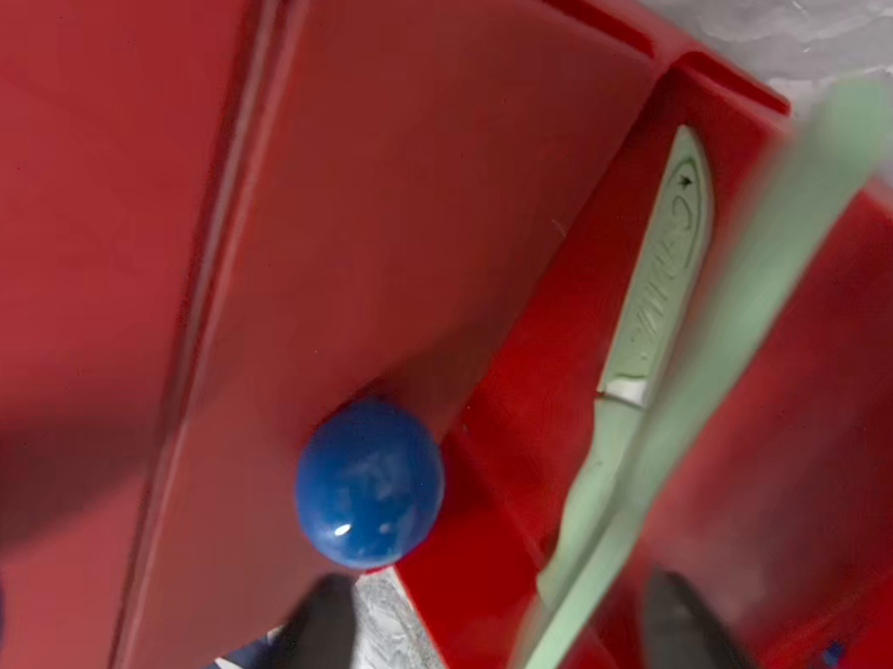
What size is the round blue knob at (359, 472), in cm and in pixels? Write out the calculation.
True span ≈ 2.8 cm
Opposite edges: (323, 424), (414, 546)
Apparent span = √((414 − 323)² + (546 − 424)²) = 152 px
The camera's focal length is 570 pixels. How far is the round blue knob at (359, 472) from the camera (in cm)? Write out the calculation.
Distance = focal length × true span / apparent span = 570 × 2.8 / 152 = 10.5 cm
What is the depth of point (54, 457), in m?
0.080
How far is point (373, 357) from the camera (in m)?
0.108
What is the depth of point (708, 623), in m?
0.078
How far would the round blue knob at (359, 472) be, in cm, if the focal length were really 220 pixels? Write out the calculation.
Distance = focal length × true span / apparent span = 220 × 2.8 / 152 = 4.1 cm
